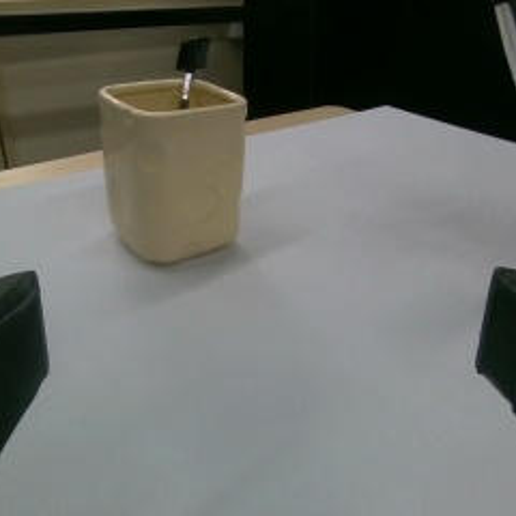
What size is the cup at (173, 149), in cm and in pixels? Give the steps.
Actual size: about 13.4 cm
Endpoints: (173, 80), (173, 261)
Size in the image = 261 - 80 = 181 px
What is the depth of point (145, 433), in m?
0.216
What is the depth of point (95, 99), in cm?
159.3
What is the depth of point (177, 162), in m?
0.285
